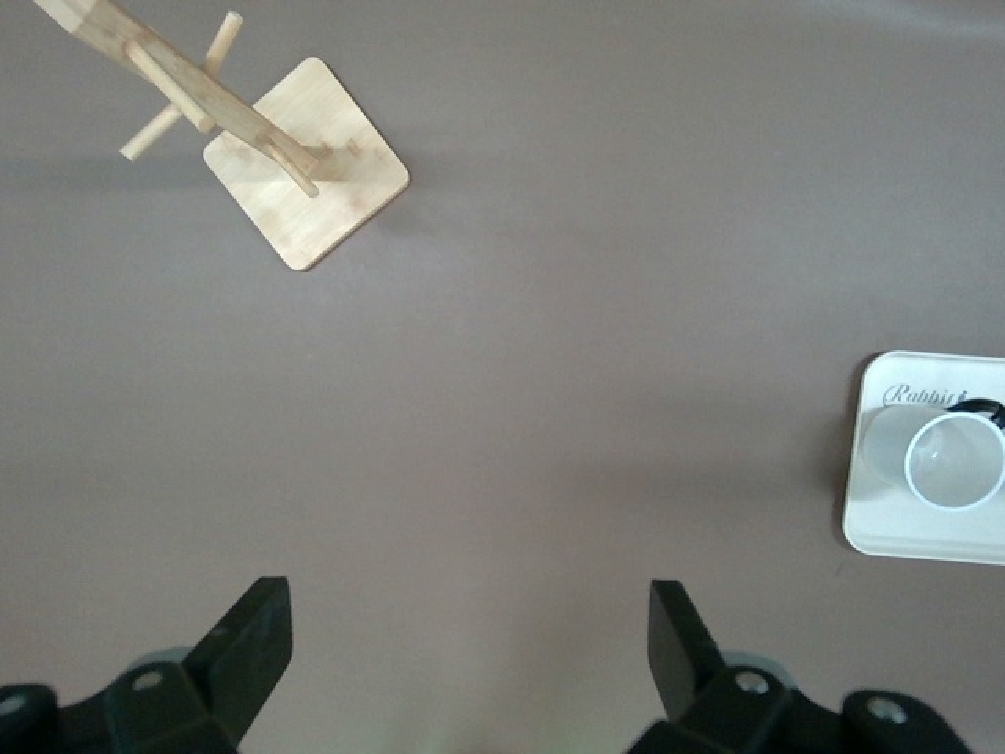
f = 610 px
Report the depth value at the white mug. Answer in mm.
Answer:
622 millimetres
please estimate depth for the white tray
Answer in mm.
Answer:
655 millimetres
